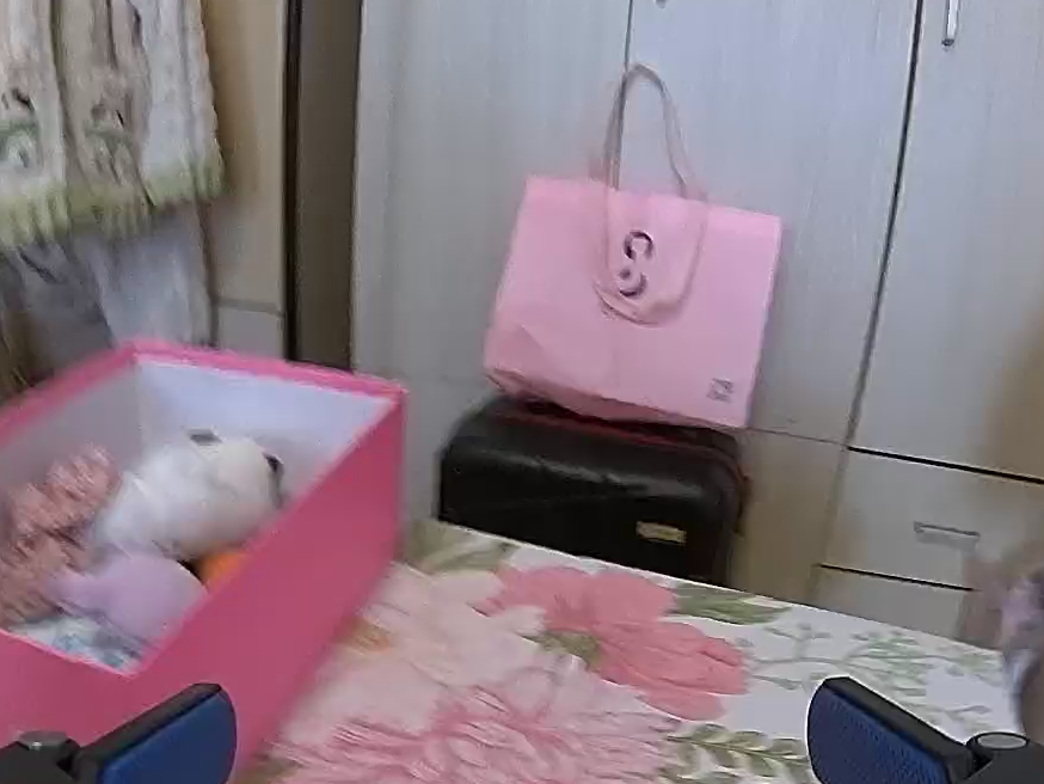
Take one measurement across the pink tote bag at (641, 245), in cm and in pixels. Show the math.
True size ≈ 31.2 cm
Edge pixels: (518, 219), (774, 274)
Size in the image = √((774 − 518)² + (274 − 219)²) = 262 px
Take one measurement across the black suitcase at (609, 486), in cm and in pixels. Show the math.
True size ≈ 35.8 cm
Edge pixels: (442, 453), (741, 513)
Size in the image = √((741 − 442)² + (513 − 453)²) = 305 px
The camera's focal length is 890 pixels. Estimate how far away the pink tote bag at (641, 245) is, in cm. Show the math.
Distance from the camera = focal length × true size / size in the image = 890 × 31.2 / 262 = 106.0 cm
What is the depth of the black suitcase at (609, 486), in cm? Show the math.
Distance from the camera = focal length × true size / size in the image = 890 × 35.8 / 305 = 104.5 cm
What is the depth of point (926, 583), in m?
1.214
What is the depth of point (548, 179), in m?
1.045
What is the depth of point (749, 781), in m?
0.412
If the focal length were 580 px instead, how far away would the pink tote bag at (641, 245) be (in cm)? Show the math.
Distance from the camera = focal length × true size / size in the image = 580 × 31.2 / 262 = 69.1 cm
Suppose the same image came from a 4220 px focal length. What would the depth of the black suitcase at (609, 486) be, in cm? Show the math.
Distance from the camera = focal length × true size / size in the image = 4220 × 35.8 / 305 = 495.3 cm
